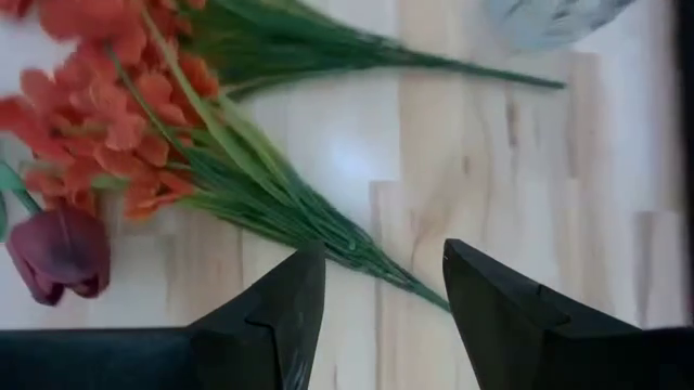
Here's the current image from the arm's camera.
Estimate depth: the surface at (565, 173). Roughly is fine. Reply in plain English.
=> 25 centimetres or so.
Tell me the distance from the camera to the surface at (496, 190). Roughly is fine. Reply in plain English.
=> Roughly 23 centimetres.
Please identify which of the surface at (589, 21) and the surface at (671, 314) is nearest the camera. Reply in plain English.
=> It's the surface at (589, 21).
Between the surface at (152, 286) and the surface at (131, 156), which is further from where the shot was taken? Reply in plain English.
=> Probably the surface at (152, 286).
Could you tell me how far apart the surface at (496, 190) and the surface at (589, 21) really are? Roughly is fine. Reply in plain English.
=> About 11 centimetres, straight-line.
